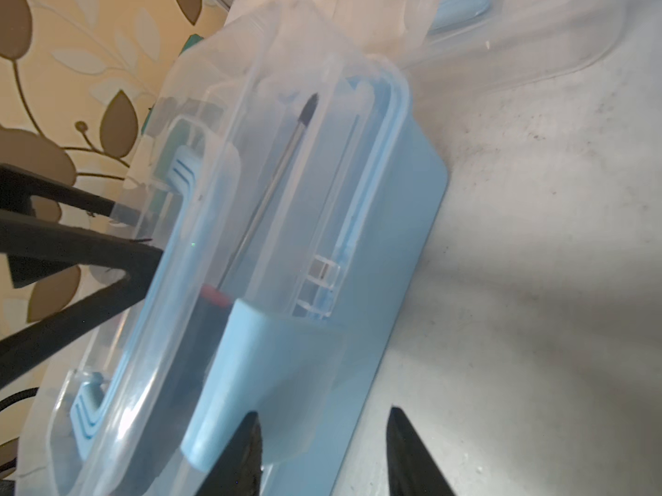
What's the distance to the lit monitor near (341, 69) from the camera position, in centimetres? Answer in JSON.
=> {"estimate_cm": null}
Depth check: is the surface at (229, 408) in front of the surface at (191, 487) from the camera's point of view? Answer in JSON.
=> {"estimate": true}
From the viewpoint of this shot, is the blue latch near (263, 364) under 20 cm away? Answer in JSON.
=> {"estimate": true}
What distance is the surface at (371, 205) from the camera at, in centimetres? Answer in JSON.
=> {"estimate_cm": 13.7}
